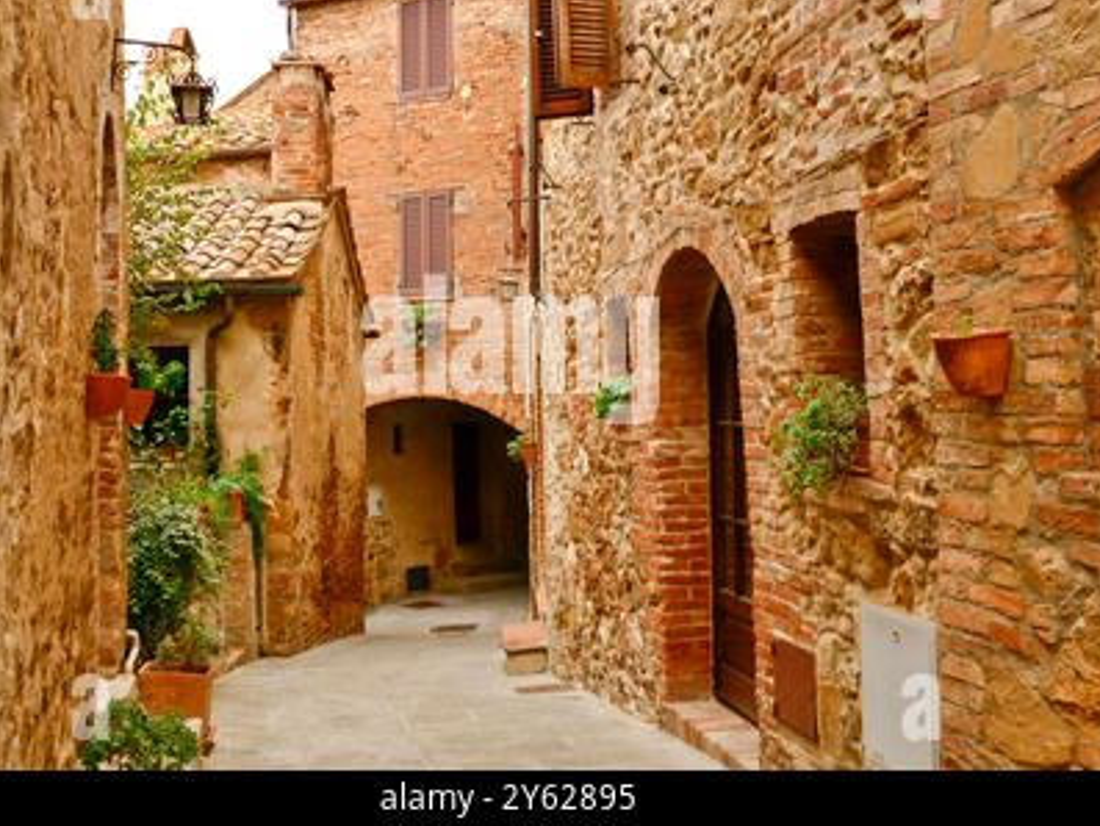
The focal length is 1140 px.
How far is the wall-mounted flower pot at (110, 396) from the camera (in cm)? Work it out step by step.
Endpoints: (106, 372), (106, 418)
Actual size ≈ 20.4 cm
Size in pixels = 418 - 372 = 46 px
Depth = focal length * actual size / size in pixels = 1140 * 20.4 / 46 = 505.6 cm
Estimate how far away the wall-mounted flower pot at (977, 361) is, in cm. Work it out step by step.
Endpoints: (935, 354), (1012, 354)
Actual size ≈ 22.8 cm
Size in pixels = 1012 - 935 = 77 px
Depth = focal length * actual size / size in pixels = 1140 * 22.8 / 77 = 337.6 cm
